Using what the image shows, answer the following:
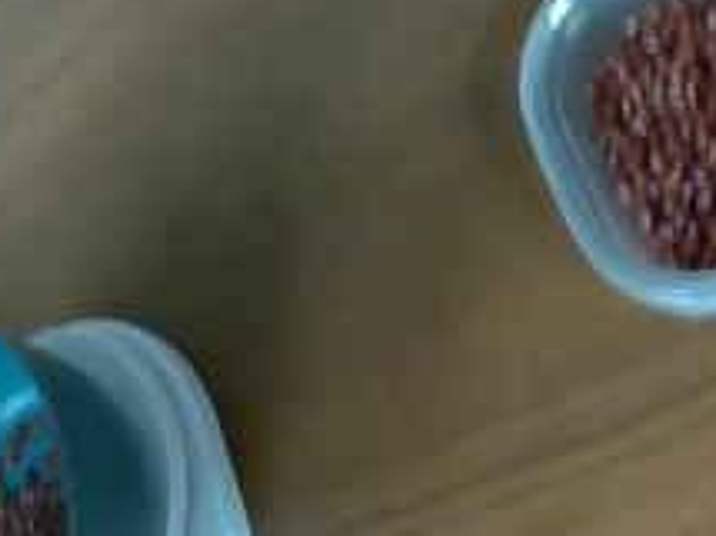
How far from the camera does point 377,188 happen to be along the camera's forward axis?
455mm

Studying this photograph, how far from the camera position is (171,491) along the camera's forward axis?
17.35 inches

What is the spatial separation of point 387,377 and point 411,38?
0.143m

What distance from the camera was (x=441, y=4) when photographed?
453mm

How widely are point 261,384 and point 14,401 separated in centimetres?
11.2

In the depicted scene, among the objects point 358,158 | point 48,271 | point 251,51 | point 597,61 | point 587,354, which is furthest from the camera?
point 48,271

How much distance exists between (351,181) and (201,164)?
0.292 feet

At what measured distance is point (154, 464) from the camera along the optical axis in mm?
438

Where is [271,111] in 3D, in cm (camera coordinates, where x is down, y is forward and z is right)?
(-7.1, 49.7, -3.8)

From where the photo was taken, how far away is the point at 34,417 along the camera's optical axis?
1.602ft

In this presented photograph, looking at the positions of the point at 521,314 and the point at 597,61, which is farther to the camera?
the point at 521,314

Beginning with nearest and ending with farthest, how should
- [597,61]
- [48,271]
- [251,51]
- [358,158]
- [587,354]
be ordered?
[597,61] < [587,354] < [358,158] < [251,51] < [48,271]

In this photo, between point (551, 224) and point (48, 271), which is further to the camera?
point (48, 271)

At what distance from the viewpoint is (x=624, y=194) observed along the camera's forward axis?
1.088 feet

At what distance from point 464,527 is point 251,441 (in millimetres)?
111

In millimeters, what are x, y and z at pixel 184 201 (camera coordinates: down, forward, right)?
(-31, 519, -81)

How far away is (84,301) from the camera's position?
1.793 feet

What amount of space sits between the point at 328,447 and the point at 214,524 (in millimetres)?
55

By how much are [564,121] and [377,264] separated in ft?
0.445

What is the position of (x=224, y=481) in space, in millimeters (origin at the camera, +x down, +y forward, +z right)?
(89, 450, -54)

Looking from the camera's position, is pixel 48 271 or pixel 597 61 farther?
pixel 48 271

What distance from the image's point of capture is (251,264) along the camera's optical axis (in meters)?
0.488

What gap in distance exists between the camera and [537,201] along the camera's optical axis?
0.410 metres
